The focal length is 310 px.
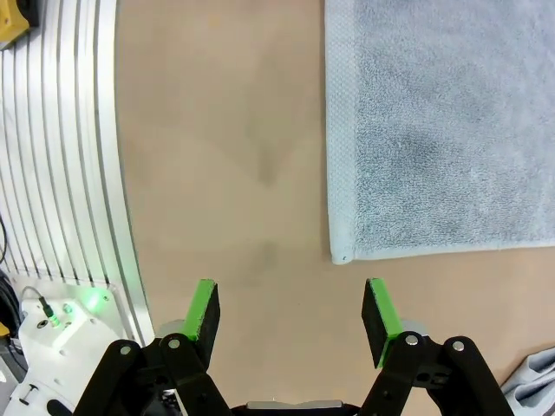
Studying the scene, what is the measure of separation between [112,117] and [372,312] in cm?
32.8

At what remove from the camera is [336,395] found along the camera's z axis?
0.879 feet

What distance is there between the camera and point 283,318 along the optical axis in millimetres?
231

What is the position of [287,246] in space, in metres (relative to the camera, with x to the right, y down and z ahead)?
(0.006, 0.022, 0.209)

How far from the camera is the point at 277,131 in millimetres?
182

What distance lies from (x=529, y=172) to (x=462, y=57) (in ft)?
0.34

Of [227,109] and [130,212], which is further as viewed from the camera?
[130,212]

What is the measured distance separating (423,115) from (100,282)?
17.25 inches

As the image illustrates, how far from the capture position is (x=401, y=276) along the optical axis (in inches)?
8.50

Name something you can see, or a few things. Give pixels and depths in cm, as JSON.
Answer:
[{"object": "ribbed metal rail", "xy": [61, 130], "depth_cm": 31.5}, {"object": "towel", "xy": [442, 130], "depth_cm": 17.7}]

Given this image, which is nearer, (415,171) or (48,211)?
(415,171)

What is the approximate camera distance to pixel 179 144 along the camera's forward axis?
18.6cm

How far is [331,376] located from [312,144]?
205mm

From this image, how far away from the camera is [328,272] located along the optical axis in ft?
0.71

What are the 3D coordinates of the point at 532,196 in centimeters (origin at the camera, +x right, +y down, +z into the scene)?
(19.8, -1.3, 18.8)

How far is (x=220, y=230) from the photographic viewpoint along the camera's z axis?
0.676 ft

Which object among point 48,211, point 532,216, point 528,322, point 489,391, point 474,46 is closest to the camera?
point 489,391

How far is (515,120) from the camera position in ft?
0.56
